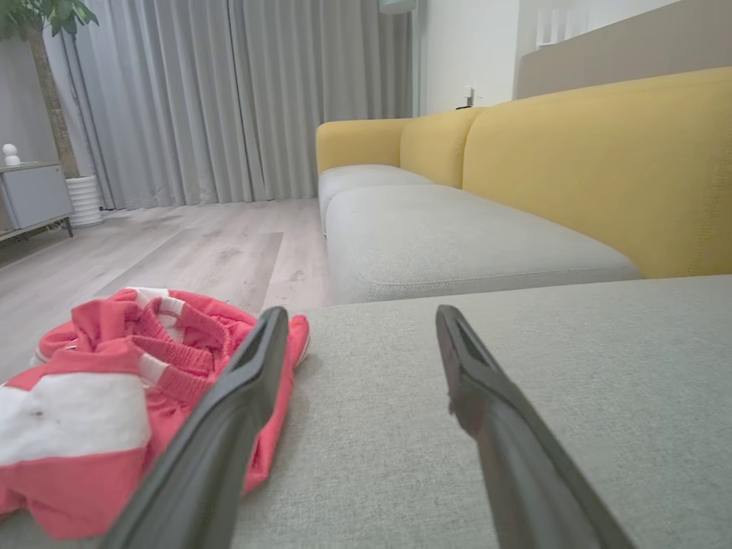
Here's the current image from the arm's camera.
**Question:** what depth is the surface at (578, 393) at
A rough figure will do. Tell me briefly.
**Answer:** Maybe 0.3 m.

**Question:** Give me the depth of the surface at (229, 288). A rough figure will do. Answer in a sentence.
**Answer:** The camera is 1.6 m from the surface at (229, 288).

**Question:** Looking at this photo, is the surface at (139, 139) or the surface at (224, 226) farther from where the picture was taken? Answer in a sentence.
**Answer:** That would be the surface at (139, 139).

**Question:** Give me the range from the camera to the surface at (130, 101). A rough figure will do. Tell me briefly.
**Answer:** 3.3 m or so.

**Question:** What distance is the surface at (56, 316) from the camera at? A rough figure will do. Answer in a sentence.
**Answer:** The surface at (56, 316) sits about 1.4 m away.

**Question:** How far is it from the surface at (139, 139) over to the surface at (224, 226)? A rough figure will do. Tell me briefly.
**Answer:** Estimated: 1.6 m.

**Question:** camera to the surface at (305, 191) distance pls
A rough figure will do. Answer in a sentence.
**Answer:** It's 3.7 m away.

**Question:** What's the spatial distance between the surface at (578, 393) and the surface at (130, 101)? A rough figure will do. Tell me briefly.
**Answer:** Approximately 4.1 m.

